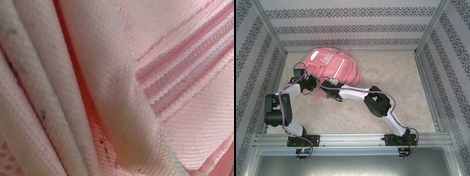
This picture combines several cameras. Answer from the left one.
[request] I need to know which of the pink zip seen at x=216, y=42 and the spot at x=155, y=45 is farther from the camera.
[reply] the pink zip seen at x=216, y=42
[request] How far off is the spot at x=184, y=134 from whoever took this picture? A rough figure will do.
[reply] ~128 millimetres
[request] From where the camera stands, is the spot at x=192, y=134 or the spot at x=142, y=117 closer?
[reply] the spot at x=142, y=117
[request] Which lies at a shorter distance from the camera: the spot at x=206, y=165 or the spot at x=85, y=47?
[reply] the spot at x=85, y=47
[request] How far does the camera sit from the spot at x=149, y=80? A rough figure will do.
[reply] ~117 millimetres
[request] How far apart are the spot at x=184, y=134 and the pink zip seen at x=216, y=42 in real space, point to point? A rough figure will do.
[reply] ~44 millimetres
